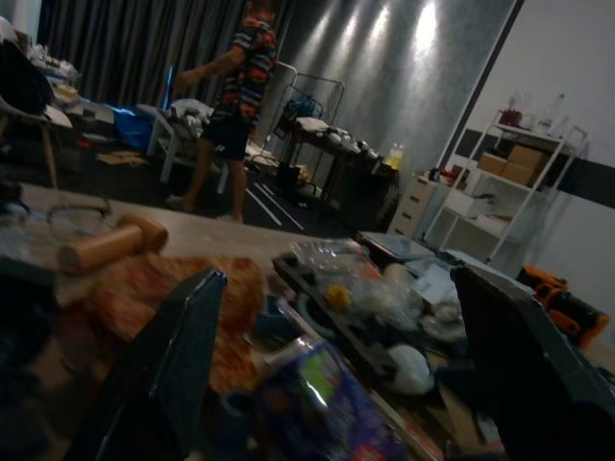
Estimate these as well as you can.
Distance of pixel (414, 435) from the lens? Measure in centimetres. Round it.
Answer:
32cm
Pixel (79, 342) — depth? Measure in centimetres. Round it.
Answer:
25cm
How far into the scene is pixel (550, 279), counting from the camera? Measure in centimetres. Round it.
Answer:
77cm
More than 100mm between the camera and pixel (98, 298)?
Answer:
Yes
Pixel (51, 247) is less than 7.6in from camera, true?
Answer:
No
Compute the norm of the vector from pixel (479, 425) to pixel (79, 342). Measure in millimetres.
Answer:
333mm
